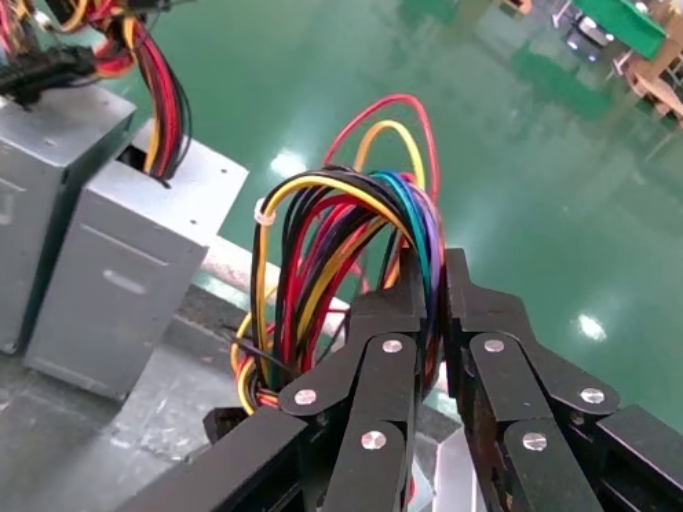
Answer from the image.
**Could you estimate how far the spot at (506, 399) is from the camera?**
I'd estimate 9.4 centimetres.

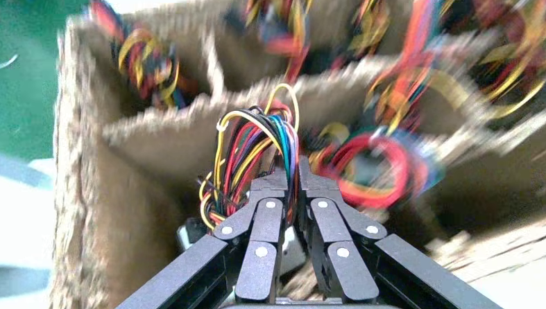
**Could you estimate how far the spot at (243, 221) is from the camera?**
I'd estimate 10.3 centimetres.

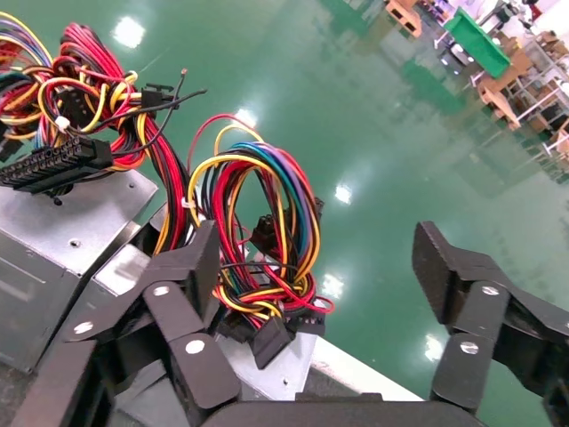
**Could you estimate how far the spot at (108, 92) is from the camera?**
I'd estimate 20.0 centimetres.

